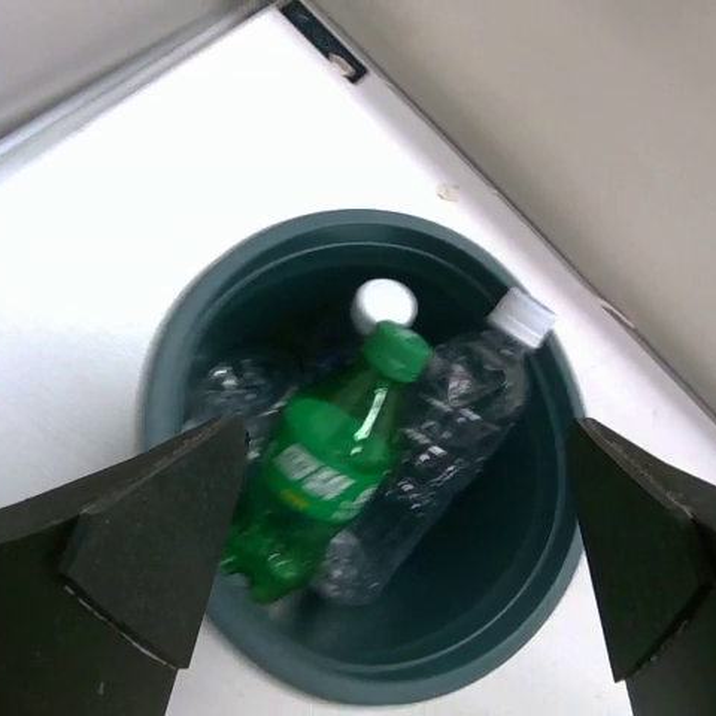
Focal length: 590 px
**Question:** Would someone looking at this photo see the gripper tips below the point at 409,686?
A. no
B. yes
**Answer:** A.

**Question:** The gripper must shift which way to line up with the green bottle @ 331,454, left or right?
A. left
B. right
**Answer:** A.

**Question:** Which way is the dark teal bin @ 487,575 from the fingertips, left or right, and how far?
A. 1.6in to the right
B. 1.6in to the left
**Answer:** A.

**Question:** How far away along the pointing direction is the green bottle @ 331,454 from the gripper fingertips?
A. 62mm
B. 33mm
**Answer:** A.

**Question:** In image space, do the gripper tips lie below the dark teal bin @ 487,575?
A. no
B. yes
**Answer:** A.

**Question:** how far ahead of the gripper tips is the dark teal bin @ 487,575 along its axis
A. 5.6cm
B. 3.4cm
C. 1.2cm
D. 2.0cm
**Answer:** B.

